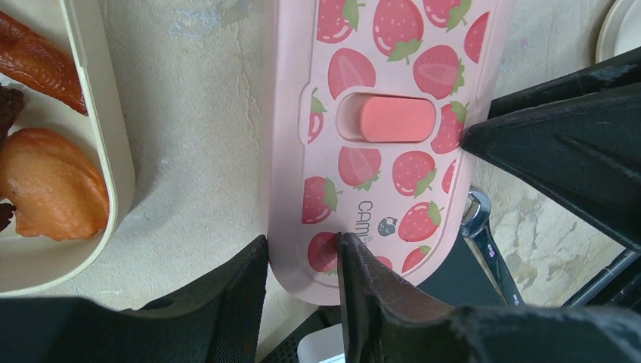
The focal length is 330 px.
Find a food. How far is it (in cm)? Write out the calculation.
Position in the image: (34, 62)
Opposite edges: (29, 86), (54, 45)
Size in pixels = sqrt((54 - 29)^2 + (86 - 45)^2) = 48 px
True size: about 1.9 cm
Depth = focal length * true size / size in pixels = 330 * 1.9 / 48 = 13.1 cm
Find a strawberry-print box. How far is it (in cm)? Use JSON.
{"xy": [354, 51], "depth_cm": 12.3}
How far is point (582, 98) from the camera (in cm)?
11.8
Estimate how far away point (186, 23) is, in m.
0.154
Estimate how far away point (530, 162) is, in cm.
13.5
